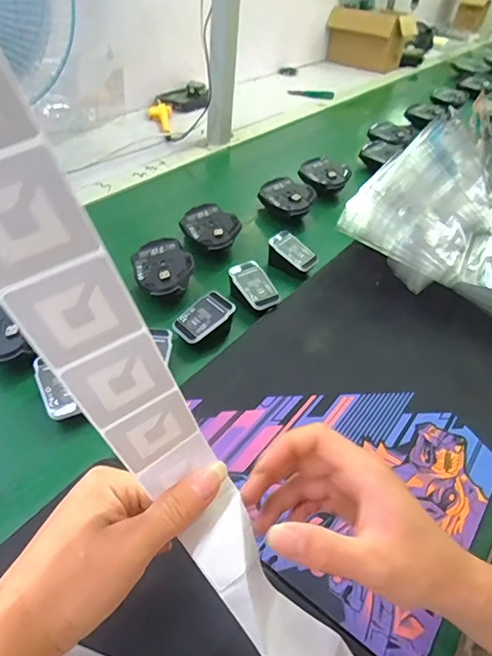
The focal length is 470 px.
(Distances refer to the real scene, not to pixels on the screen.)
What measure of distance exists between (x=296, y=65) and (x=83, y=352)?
1582 mm

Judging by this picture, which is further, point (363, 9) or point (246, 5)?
point (363, 9)

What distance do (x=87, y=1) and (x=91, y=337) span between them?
111.7 cm

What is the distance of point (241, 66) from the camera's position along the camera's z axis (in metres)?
1.50

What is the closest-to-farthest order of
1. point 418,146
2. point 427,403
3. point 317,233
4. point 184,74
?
1. point 427,403
2. point 418,146
3. point 317,233
4. point 184,74

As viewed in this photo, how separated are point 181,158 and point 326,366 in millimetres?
579

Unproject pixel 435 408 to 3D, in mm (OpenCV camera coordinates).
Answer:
(211, 90, 530)

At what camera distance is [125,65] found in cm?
117.5

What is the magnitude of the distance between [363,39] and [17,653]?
1.89 m

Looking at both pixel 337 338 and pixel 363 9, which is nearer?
pixel 337 338

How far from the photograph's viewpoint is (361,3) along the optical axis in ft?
5.15

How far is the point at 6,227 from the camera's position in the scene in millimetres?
160

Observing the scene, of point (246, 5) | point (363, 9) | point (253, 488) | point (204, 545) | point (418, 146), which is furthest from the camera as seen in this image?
point (363, 9)

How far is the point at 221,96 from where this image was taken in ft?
3.15

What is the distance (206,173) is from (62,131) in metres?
0.29

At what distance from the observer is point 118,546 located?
0.23 meters

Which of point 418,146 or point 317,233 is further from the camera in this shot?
point 317,233

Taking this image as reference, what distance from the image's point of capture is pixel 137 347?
209 millimetres

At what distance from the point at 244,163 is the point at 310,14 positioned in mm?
832

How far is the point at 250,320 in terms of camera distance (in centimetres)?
59.9

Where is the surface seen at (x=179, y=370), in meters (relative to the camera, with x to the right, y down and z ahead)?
(-0.076, 0.049, 0.541)

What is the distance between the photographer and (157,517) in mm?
243

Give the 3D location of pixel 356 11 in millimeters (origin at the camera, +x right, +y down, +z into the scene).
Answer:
(354, -1019, 1523)
